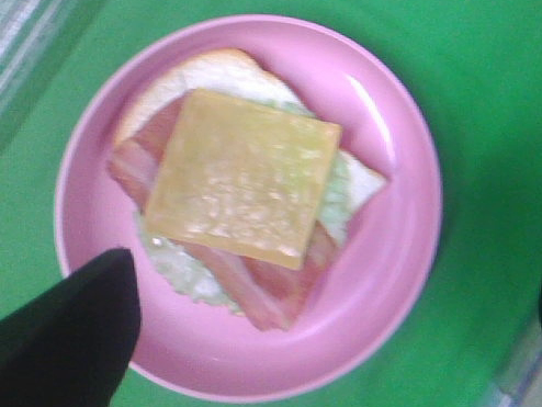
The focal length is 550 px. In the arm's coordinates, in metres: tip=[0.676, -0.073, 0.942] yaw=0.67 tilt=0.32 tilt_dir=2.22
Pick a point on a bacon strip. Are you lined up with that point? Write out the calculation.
Bacon strip: pixel (271, 293)
Spot straight below the gripper: (323, 183)
Offset right in the picture ≈ -0.027 m
Offset up in the picture ≈ -0.059 m
Picture right, in the arm's axes = (cos(yaw), sin(yaw)) = (cos(0.67), sin(0.67)) = (0.784, 0.621)
Picture up, in the arm's axes = (-sin(yaw), cos(yaw)) = (-0.621, 0.784)
Move = offset right × picture right + offset up × picture up = -0.027 × (0.784, 0.621) + (-0.059) × (-0.621, 0.784) = (0.015, -0.063) m
Target = tip + move = (0.676, -0.073) + (0.015, -0.063) = (0.691, -0.136) m
Length of the move = √(0.015² + (-0.063)²) = 0.065 m
Lined up (within 0.02 m)? 0.065 ≥ 0.02, so no
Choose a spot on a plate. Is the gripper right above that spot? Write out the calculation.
Plate: pixel (200, 351)
Spot straight below the gripper: (323, 183)
Offset right in the picture ≈ -0.067 m
Offset up in the picture ≈ -0.096 m
Picture right, in the arm's axes = (cos(yaw), sin(yaw)) = (cos(0.67), sin(0.67)) = (0.784, 0.621)
Picture up, in the arm's axes = (-sin(yaw), cos(yaw)) = (-0.621, 0.784)
Move = offset right × picture right + offset up × picture up = -0.067 × (0.784, 0.621) + (-0.096) × (-0.621, 0.784) = (0.007, -0.117) m
Target = tip + move = (0.676, -0.073) + (0.007, -0.117) = (0.683, -0.190) m
Length of the move = √(0.007² + (-0.117)²) = 0.117 m
Lined up (within 0.02 m)? 0.117 ≥ 0.02, so no
